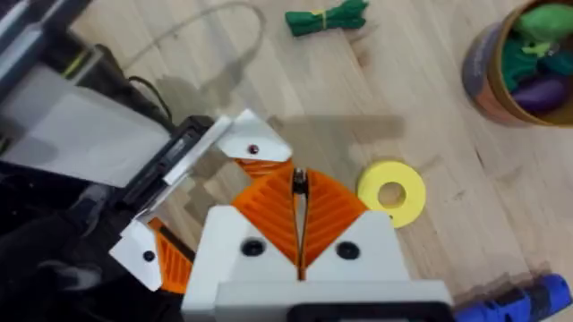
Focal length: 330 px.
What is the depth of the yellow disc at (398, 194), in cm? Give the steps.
Real size ≈ 9.3 cm
Endpoints: (366, 170), (421, 211)
Size in pixels = √((421 - 366)² + (211 - 170)²) = 69 px
Distance from the camera = focal length × real size / size in pixels = 330 × 9.3 / 69 = 44.5 cm
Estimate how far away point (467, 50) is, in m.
0.42
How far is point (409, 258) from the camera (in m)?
0.46
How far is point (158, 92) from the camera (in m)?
0.43
